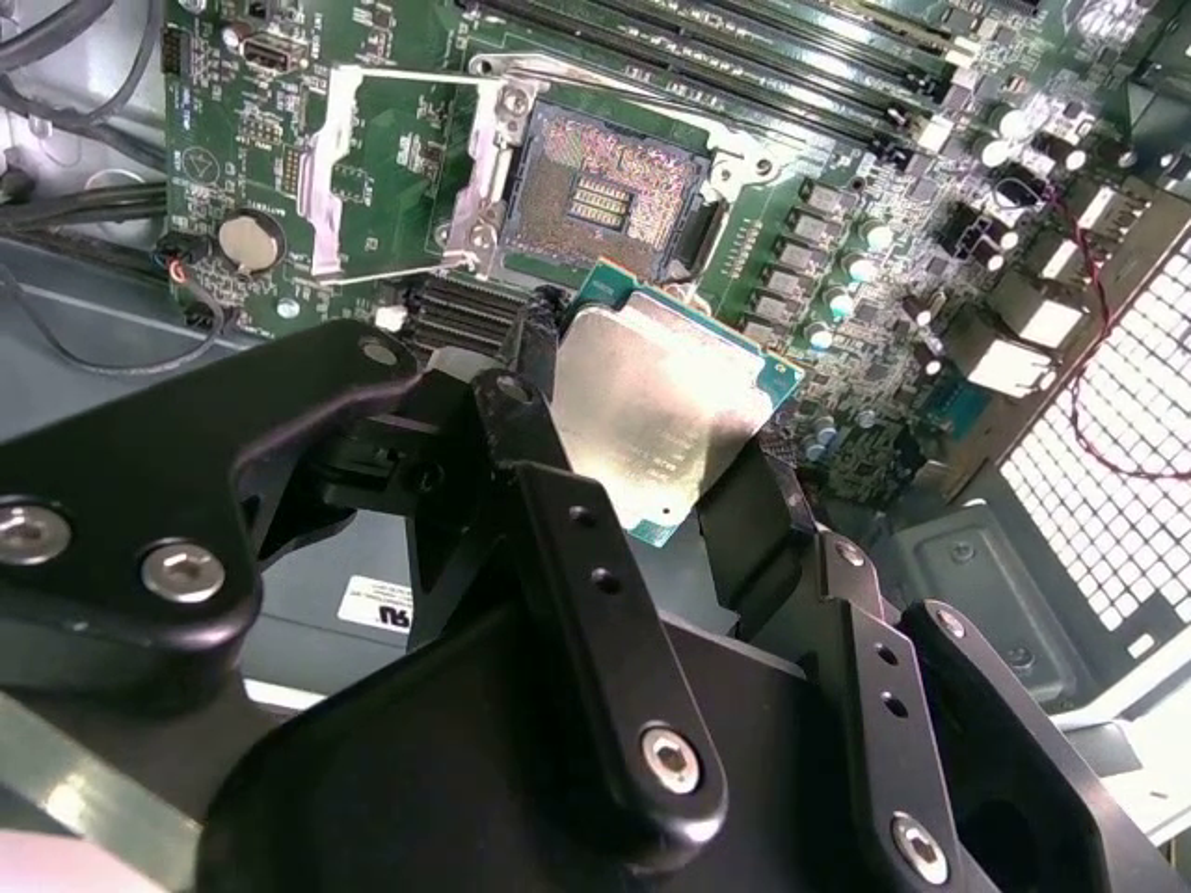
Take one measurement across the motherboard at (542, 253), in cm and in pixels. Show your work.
True span ≈ 31.1 cm
Edges: (192, 253), (1106, 253)
Apparent span = 1106 − 192 = 914 px
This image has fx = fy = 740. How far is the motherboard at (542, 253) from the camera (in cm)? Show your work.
Depth = focal length × true span / apparent span = 740 × 31.1 / 914 = 25.2 cm
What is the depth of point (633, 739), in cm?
6.3
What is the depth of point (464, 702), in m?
0.07
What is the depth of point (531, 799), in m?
0.06
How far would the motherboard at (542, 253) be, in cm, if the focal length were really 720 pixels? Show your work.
Depth = focal length × true span / apparent span = 720 × 31.1 / 914 = 24.5 cm
